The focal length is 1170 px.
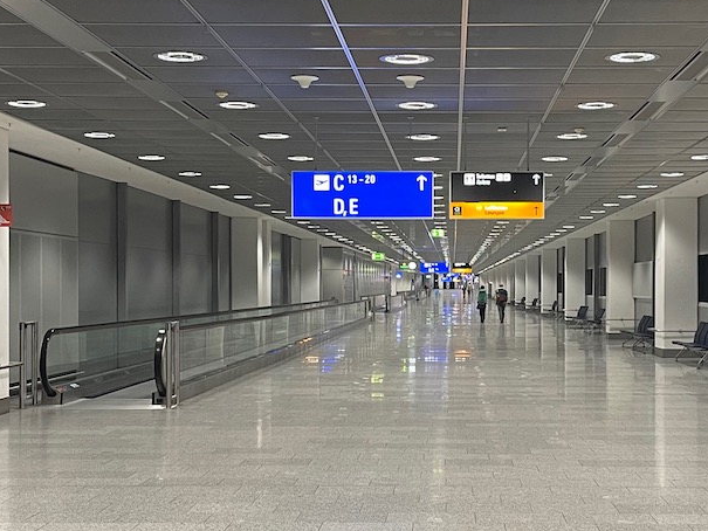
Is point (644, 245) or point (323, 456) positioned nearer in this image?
point (323, 456)

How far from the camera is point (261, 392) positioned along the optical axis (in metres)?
20.8

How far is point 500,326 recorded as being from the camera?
50.7 meters

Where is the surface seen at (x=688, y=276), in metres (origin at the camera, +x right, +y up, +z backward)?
(8.64, -0.29, -29.66)

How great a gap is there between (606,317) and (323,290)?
88.7ft

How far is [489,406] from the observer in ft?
57.9

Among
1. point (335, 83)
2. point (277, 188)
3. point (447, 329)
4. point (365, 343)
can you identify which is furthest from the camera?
point (447, 329)

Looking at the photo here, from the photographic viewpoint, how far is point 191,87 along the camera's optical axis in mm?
13238

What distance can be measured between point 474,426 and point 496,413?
5.30 ft

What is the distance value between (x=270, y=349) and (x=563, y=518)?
20063 millimetres

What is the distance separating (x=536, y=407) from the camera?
57.1 ft

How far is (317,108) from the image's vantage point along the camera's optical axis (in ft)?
48.4

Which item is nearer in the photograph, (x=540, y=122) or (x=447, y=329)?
(x=540, y=122)

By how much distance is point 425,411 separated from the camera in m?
17.0

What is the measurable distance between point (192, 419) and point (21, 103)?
4.87 metres

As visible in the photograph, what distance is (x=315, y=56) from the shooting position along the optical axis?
37.6 feet

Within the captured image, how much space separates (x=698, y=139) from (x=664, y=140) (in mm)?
510

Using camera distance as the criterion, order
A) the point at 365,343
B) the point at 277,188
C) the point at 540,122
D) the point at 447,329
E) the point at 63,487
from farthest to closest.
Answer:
the point at 447,329 → the point at 365,343 → the point at 277,188 → the point at 540,122 → the point at 63,487

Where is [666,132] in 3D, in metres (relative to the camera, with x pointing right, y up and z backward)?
(4.48, 1.90, -16.54)

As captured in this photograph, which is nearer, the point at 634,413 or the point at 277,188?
the point at 634,413

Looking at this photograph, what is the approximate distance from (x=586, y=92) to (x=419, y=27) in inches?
152

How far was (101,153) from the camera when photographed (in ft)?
67.0

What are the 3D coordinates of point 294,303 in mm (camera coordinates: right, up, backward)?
(-2639, -1740, -52988)
